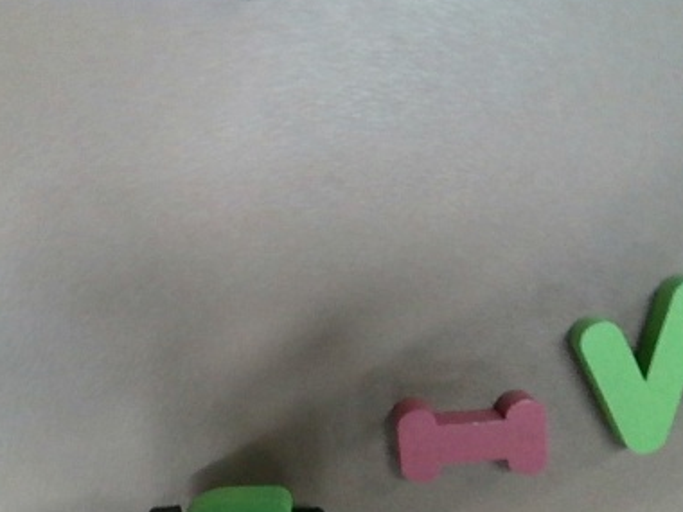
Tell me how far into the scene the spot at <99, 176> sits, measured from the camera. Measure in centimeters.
about 15.0 cm
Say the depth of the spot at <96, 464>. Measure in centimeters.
about 15.9 cm
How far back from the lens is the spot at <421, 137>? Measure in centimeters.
about 15.2 cm
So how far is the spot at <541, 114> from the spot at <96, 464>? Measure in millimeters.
about 128 mm
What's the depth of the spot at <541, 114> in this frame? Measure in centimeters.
about 15.2 cm
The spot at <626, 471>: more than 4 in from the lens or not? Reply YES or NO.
YES
